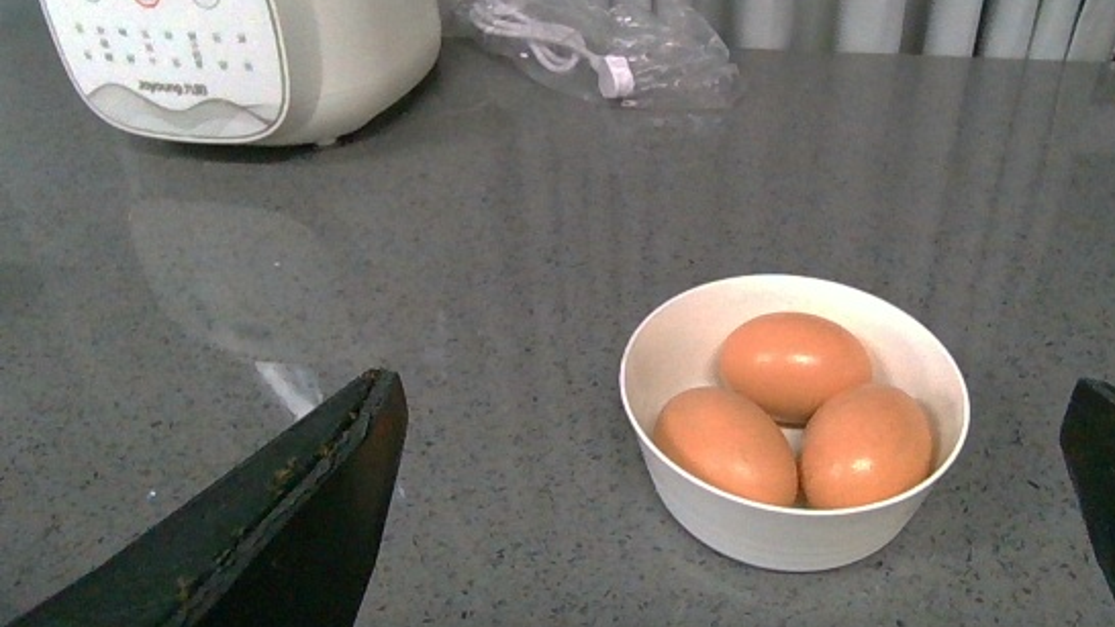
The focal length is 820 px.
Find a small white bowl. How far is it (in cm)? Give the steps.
Position in the image: (668, 360)
Edges: (655, 311), (913, 512)
Size in pixels = sqrt((913 - 655)^2 + (512 - 311)^2) = 327 px
Actual size ≈ 11.3 cm
Depth = focal length * actual size / size in pixels = 820 * 11.3 / 327 = 28.3 cm
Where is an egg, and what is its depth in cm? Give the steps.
Position in the image: (709, 431)
Edges: (662, 409), (798, 476)
Size in pixels = sqrt((798 - 662)^2 + (476 - 409)^2) = 152 px
Actual size ≈ 5.0 cm
Depth = focal length * actual size / size in pixels = 820 * 5.0 / 152 = 27.0 cm
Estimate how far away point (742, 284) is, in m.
0.326
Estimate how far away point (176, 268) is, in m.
0.416
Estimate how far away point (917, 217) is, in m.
0.465
